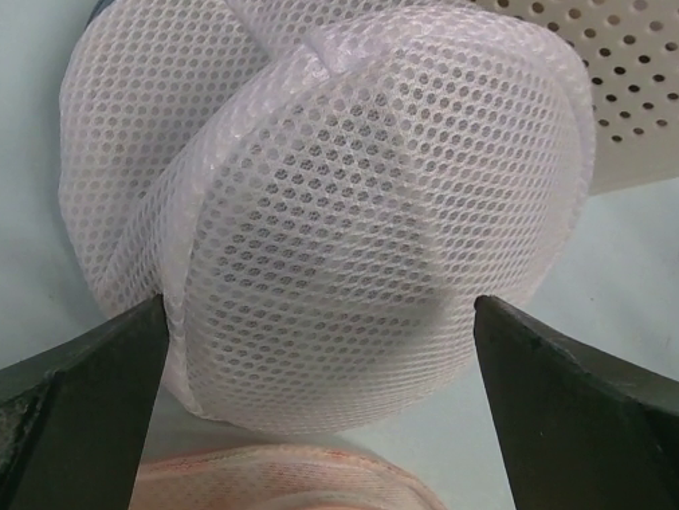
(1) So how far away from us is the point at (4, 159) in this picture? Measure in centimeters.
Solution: 16.8 centimeters
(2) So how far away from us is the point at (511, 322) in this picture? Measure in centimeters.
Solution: 12.1 centimeters
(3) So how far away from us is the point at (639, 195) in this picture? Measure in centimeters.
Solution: 34.2 centimeters
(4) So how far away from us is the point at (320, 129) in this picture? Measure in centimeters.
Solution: 12.0 centimeters
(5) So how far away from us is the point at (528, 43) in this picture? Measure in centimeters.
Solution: 13.7 centimeters
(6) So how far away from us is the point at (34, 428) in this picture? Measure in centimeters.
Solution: 8.0 centimeters
